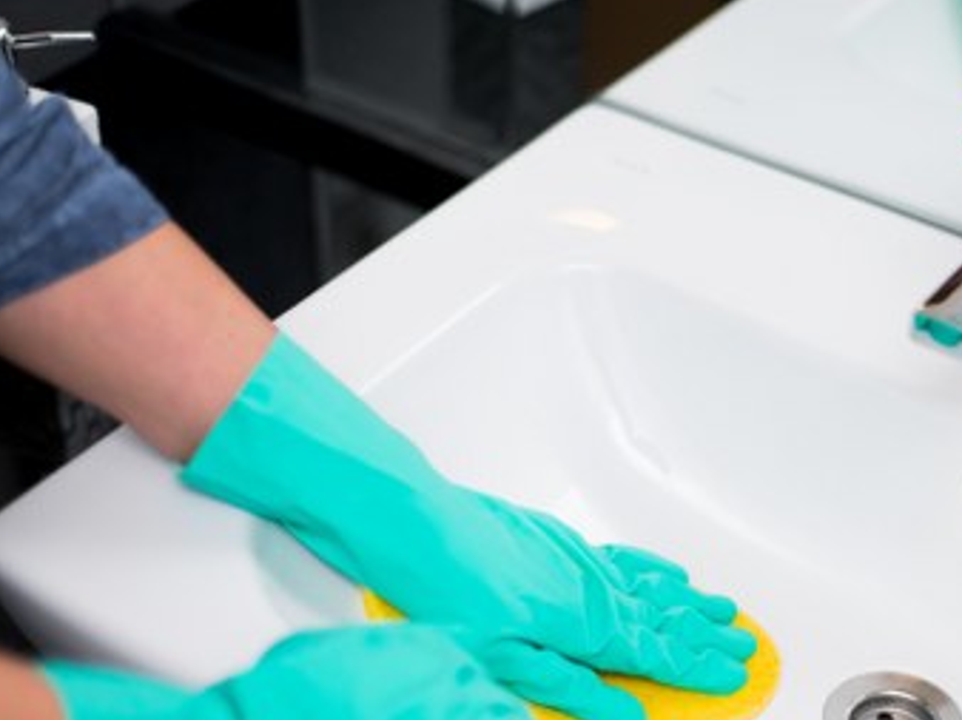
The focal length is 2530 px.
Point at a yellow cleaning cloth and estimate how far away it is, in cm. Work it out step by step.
Location: (658, 698)
Edges: (365, 613), (764, 710)
Size in pixels = sqrt((764 - 365)**2 + (710 - 613)**2) = 411 px
Physical size ~ 18.7 cm
Depth = focal length * physical size / size in pixels = 2530 * 18.7 / 411 = 115.1 cm
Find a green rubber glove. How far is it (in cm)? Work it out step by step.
Location: (462, 550)
Edges: (223, 419), (724, 692)
Size in pixels = sqrt((724 - 223)**2 + (692 - 419)**2) = 571 px
Physical size ~ 24.9 cm
Depth = focal length * physical size / size in pixels = 2530 * 24.9 / 571 = 110.3 cm
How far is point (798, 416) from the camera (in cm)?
122.7
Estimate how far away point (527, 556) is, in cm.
113.2
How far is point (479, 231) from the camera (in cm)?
126.3
